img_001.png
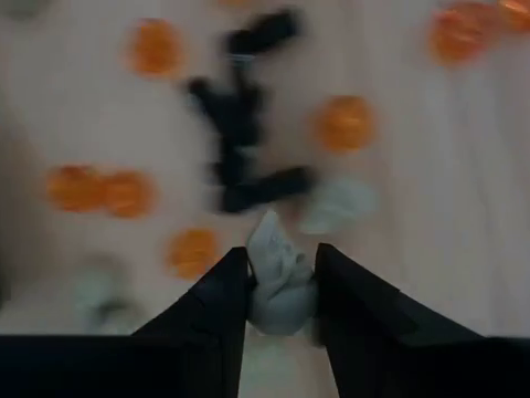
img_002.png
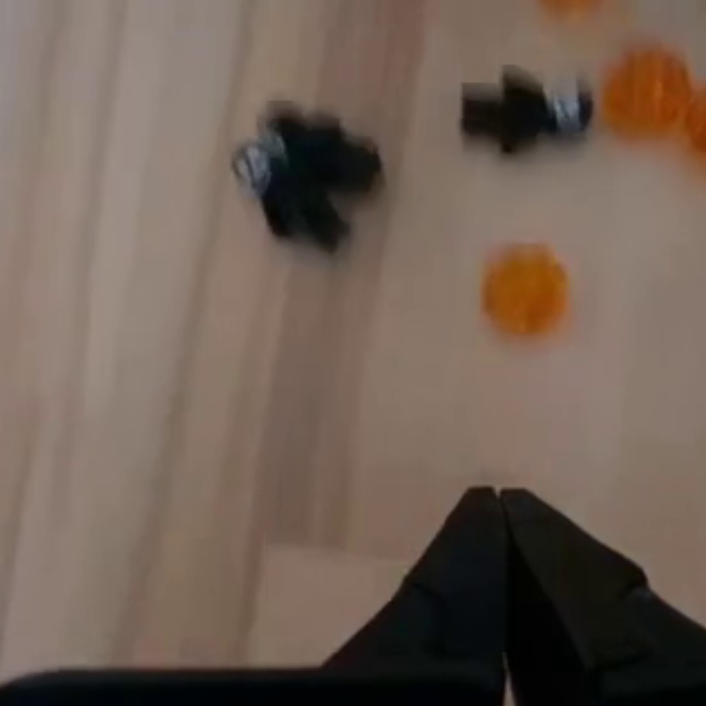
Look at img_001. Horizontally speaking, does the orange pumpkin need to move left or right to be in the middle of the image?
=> right
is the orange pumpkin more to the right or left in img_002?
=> right
